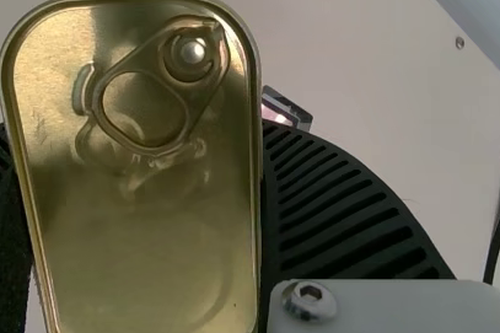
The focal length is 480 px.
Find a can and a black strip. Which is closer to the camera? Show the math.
Can: pixel (130, 89), depth ≈ 9.8 cm
Black strip: pixel (496, 241), depth ≈ 58.3 cm
Depths: 9.8 < 58.3
Answer: can
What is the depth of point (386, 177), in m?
0.460
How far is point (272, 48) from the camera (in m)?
0.377
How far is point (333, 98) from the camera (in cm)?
41.8
